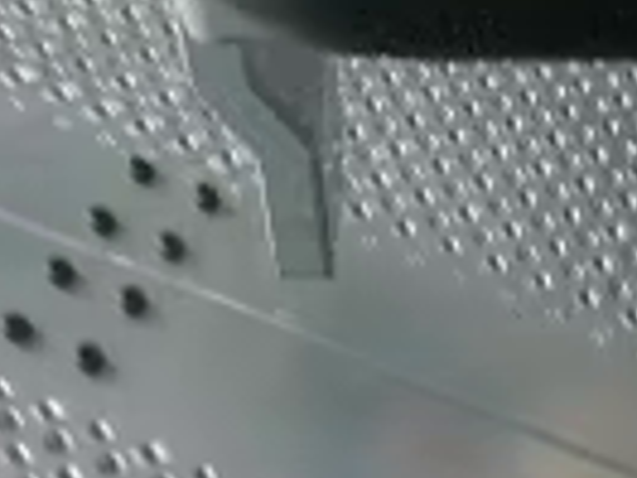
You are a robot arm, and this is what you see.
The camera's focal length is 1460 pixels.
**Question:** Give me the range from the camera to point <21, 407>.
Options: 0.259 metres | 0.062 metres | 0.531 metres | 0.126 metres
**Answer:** 0.531 metres

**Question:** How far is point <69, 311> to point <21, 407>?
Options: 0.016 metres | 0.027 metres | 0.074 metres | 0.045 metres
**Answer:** 0.045 metres

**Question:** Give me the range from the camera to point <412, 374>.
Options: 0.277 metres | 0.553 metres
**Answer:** 0.553 metres

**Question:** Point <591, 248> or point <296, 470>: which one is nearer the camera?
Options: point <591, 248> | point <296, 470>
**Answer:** point <296, 470>

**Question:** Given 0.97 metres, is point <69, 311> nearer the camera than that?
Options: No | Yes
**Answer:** Yes

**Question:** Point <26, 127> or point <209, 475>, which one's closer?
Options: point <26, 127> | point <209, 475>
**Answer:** point <209, 475>

